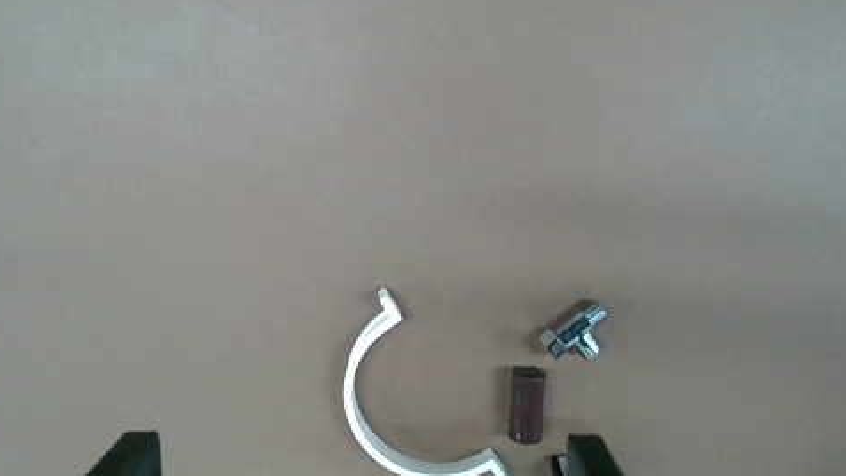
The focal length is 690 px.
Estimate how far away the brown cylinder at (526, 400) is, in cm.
60.2
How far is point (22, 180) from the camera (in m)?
0.581
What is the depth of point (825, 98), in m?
0.577
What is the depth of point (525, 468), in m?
0.619
